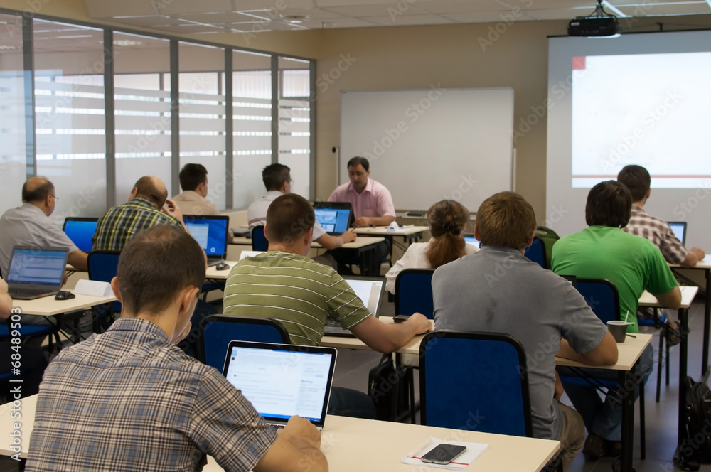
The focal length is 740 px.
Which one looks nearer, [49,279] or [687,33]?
[49,279]

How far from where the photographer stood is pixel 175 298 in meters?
1.46

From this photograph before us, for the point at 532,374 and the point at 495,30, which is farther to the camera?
the point at 495,30

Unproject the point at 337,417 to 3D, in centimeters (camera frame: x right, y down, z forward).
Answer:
(-5, 54, 220)

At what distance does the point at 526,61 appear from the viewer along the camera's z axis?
8.67 metres

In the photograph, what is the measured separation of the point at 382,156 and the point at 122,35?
3516mm

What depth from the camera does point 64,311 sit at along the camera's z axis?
399 centimetres

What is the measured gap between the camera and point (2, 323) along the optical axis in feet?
14.7

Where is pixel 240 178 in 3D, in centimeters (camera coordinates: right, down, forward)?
(-132, -67, 855)

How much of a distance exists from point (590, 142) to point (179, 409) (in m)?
7.32

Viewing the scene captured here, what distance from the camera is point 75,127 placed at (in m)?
6.36

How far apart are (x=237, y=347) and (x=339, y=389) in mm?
817

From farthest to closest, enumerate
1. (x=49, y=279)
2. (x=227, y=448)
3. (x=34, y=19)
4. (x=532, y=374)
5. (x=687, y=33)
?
(x=687, y=33) → (x=34, y=19) → (x=49, y=279) → (x=532, y=374) → (x=227, y=448)

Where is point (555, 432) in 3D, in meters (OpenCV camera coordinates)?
(0.69, 0.68, 2.56)

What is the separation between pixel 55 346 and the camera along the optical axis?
553cm

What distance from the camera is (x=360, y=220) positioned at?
24.4 ft

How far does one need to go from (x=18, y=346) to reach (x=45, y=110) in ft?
9.19

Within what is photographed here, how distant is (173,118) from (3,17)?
2045 mm

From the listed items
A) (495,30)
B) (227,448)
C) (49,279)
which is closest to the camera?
(227,448)

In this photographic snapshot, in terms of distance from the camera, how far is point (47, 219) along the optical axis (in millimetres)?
4957

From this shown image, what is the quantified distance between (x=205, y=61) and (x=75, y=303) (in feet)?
14.5

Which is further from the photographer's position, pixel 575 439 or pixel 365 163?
pixel 365 163

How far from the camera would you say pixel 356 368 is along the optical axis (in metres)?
5.30
